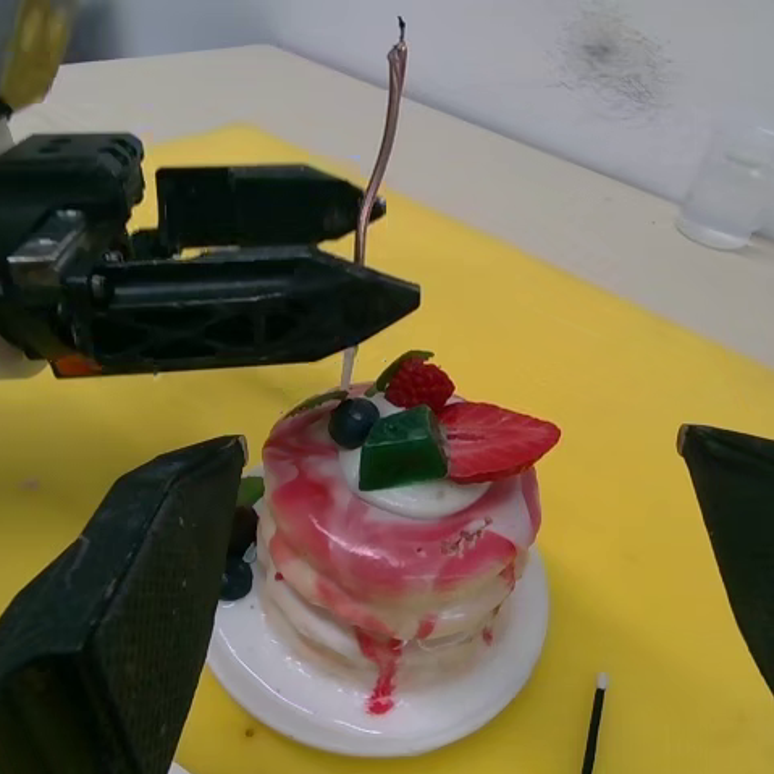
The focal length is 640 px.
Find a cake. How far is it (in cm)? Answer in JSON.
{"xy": [399, 509], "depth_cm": 16.4}
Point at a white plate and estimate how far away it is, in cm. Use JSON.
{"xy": [302, 702], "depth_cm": 18.1}
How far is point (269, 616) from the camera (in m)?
0.192
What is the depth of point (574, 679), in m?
0.216
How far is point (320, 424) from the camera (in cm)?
18.1
